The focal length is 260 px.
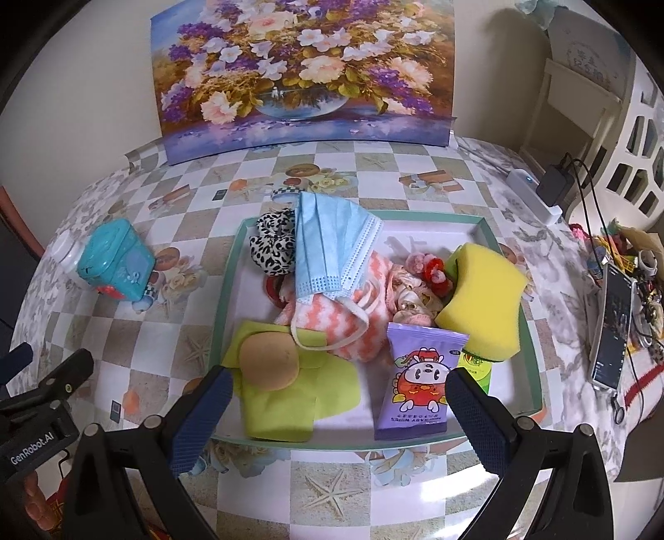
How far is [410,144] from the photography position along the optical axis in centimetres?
40.2

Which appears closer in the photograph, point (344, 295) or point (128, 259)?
point (344, 295)

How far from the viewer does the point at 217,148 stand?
41.5 centimetres

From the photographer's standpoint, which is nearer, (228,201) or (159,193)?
(228,201)

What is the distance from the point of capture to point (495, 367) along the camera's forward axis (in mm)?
206

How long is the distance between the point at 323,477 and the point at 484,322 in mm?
178

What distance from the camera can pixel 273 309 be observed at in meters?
0.246

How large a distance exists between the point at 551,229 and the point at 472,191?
0.159 m

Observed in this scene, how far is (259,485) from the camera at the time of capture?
16.4 cm

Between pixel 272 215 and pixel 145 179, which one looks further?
pixel 145 179

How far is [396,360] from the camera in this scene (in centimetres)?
16.7

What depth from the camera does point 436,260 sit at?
0.219m

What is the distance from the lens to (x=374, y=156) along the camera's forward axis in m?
0.379

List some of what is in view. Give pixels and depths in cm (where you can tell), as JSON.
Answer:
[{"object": "purple wipes pack", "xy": [419, 382], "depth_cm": 16.4}, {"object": "blue face mask", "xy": [332, 249], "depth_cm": 18.9}, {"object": "teal-rimmed white tray", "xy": [515, 384], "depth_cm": 19.5}, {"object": "yellow sponge", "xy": [484, 299], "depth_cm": 18.1}, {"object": "pink-and-white cloth", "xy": [353, 328], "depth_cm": 21.6}, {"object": "teal tin", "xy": [116, 266]}]

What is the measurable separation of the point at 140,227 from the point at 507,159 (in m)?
0.733

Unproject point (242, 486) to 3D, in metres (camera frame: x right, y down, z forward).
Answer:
(-0.082, 0.168, 0.163)

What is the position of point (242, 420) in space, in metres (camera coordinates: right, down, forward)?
(-0.082, 0.112, 0.193)

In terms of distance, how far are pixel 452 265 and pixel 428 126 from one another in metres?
0.326
